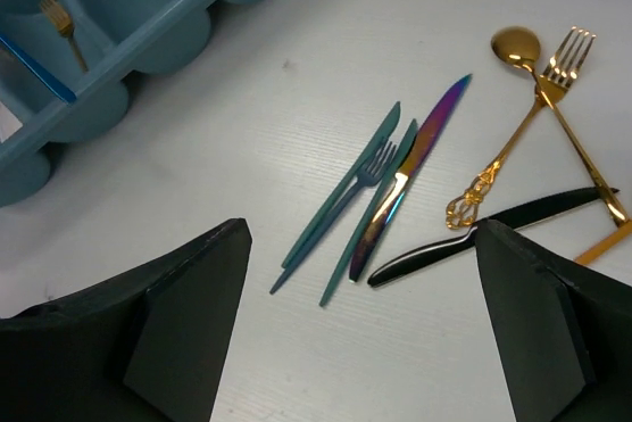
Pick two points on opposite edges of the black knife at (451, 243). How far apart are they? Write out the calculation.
Actual span ≈ 19.7 cm
Edges: (370, 276), (594, 187)
Span in pixels = √((594 − 370)² + (276 − 187)²) = 241 px
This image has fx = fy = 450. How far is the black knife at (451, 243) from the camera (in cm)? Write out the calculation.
Distance = focal length × actual span / span in pixels = 450 × 19.7 / 241 = 36.8 cm
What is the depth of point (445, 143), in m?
0.404
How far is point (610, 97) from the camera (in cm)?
37.7
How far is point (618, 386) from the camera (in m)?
0.064
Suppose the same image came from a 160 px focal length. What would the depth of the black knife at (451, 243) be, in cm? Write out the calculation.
Distance = focal length × actual span / span in pixels = 160 × 19.7 / 241 = 13.1 cm
